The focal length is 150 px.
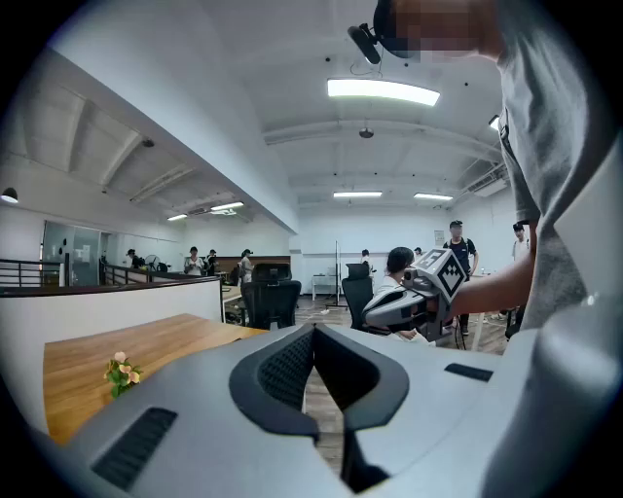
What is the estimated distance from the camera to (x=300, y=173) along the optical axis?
3.61m

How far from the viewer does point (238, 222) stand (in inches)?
203.50

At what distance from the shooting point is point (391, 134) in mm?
2113

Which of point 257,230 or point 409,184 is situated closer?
point 409,184

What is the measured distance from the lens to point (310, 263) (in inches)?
184.88

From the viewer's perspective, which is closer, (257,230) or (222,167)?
(222,167)

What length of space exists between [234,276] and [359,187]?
15.965 feet

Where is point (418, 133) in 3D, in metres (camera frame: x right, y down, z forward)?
(2.027, -2.205, 1.956)

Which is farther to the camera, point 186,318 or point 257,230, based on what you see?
point 257,230

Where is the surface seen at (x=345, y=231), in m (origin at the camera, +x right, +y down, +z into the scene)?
(1.106, -0.612, 4.635)

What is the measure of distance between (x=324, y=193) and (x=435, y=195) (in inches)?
125.26

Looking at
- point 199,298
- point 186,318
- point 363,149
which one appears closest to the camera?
point 186,318

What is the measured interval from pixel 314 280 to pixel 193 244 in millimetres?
5415

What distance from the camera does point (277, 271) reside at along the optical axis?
46.08 inches

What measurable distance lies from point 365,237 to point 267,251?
3.31 meters

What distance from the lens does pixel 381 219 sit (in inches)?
176.96

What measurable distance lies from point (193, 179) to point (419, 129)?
538.7 cm

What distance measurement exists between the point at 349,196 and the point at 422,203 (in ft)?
8.65

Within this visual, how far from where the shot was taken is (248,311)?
46.10 inches

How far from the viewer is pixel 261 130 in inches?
86.34

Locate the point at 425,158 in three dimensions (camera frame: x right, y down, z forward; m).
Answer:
(2.690, -2.156, 2.564)

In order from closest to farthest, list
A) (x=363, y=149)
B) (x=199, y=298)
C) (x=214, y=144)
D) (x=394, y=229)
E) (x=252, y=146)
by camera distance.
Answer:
(x=199, y=298) < (x=214, y=144) < (x=252, y=146) < (x=363, y=149) < (x=394, y=229)

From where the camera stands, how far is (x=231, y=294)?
72.61 inches
